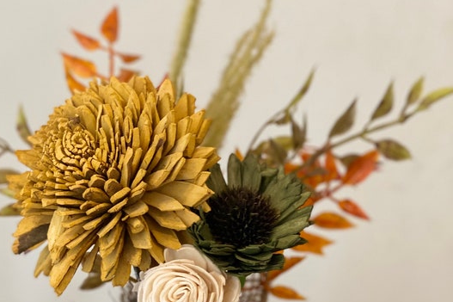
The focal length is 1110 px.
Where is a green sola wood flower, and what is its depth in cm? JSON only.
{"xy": [251, 217], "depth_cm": 49.8}
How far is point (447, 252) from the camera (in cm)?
71.6
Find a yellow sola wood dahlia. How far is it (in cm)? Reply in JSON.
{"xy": [112, 180], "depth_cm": 47.4}
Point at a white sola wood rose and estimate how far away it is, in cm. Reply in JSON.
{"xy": [186, 294], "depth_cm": 48.6}
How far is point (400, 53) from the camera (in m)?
0.704
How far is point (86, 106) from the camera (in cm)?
49.0
